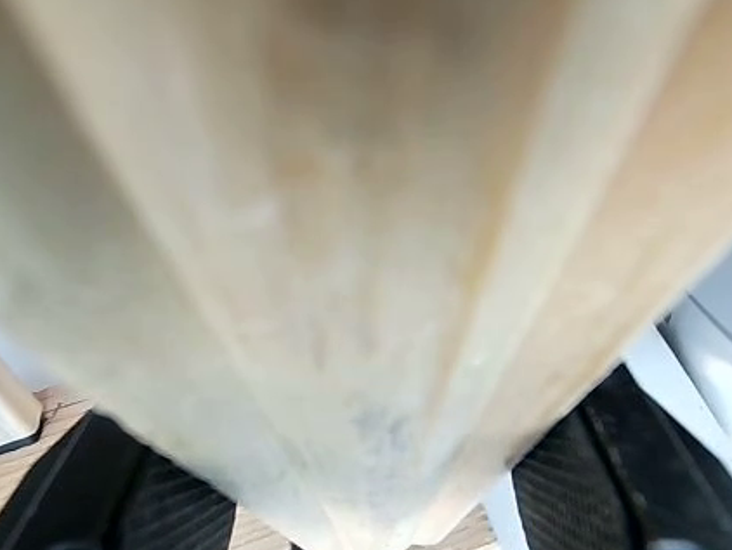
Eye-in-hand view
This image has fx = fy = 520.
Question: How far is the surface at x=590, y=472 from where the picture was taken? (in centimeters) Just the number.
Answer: 6.1

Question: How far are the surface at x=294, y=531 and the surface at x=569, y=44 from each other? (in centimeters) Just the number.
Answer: 7.8

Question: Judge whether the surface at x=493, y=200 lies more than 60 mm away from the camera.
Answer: no

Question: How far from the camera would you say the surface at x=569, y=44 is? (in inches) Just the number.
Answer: 1.6

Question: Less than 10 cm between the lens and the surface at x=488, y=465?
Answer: yes

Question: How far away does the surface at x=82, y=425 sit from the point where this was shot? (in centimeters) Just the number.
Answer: 6.3

